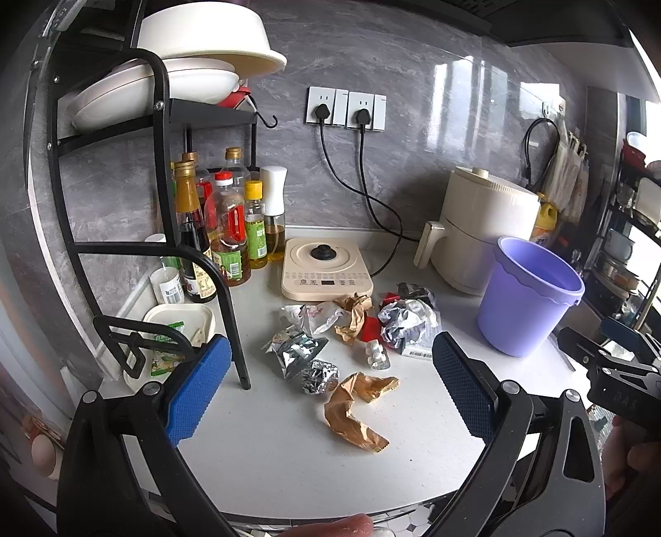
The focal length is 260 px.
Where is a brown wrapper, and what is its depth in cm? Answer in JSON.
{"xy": [354, 305], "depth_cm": 37.6}
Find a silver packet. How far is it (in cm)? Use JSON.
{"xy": [320, 377], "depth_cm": 28.2}
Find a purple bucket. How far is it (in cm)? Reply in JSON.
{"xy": [531, 289], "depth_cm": 28.4}
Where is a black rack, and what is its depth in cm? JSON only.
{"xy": [170, 112], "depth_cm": 13.8}
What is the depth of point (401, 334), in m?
0.349
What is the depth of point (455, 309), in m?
0.468
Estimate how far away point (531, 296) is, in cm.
28.7
